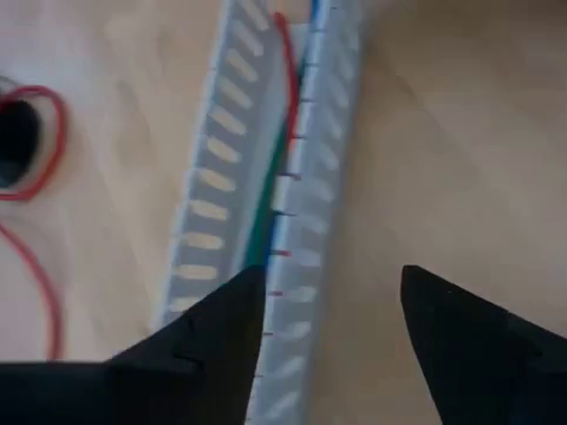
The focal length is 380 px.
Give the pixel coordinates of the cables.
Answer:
(264, 210)

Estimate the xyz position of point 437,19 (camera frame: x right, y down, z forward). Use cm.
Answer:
(7.1, -8.9, 17.2)

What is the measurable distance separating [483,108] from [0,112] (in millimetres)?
313

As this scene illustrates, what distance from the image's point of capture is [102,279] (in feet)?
0.754

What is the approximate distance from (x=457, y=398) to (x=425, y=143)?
0.115 metres

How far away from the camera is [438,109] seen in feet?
0.538

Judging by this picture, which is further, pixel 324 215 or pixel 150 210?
pixel 150 210

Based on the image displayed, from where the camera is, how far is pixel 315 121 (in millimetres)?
142

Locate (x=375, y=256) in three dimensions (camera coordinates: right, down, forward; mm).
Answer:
(40, 19, 164)

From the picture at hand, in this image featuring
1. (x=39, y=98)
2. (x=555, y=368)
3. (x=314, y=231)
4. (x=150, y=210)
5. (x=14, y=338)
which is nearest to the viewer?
(x=555, y=368)

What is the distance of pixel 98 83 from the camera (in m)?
0.264

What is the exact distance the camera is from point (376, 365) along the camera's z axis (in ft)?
0.512

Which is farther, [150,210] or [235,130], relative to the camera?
[150,210]

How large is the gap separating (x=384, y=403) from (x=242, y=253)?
0.304ft

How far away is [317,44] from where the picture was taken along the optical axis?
140 millimetres

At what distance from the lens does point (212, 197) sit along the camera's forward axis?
171 mm

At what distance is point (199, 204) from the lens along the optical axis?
0.548 feet

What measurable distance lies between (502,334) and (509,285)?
0.300 feet
